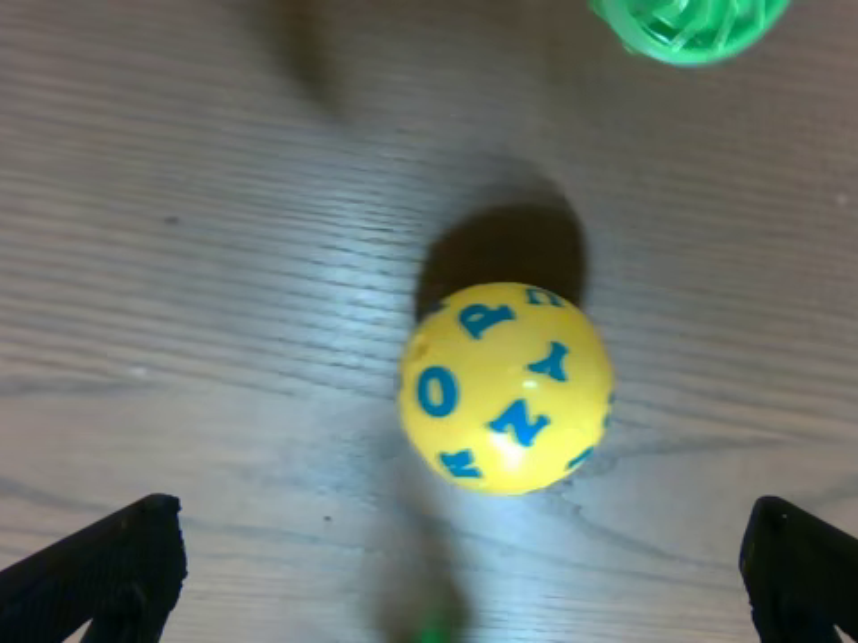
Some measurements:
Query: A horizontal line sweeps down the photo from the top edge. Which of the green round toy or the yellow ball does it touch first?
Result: The green round toy.
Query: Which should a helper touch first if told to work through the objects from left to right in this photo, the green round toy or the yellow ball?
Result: The yellow ball.
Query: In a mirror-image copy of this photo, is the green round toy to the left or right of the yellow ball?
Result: Left.
